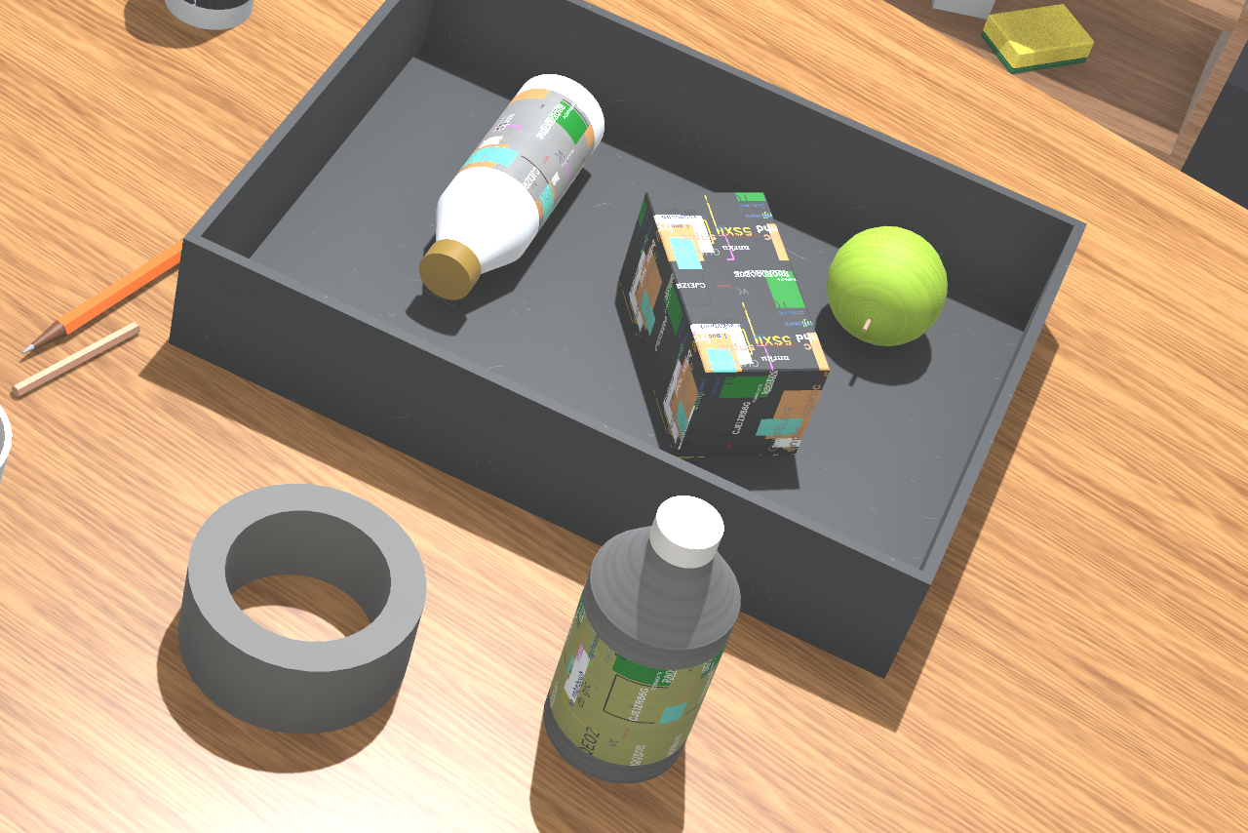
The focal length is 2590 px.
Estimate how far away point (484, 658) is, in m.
1.23
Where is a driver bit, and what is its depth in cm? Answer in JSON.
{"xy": [75, 359], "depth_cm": 129.4}
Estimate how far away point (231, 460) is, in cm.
128.0
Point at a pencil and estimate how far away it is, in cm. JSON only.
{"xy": [109, 297], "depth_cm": 132.2}
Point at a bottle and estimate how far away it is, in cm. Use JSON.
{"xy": [643, 646], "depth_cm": 112.8}
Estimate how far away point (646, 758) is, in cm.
118.9
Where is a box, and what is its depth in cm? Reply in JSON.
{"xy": [721, 325], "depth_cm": 132.0}
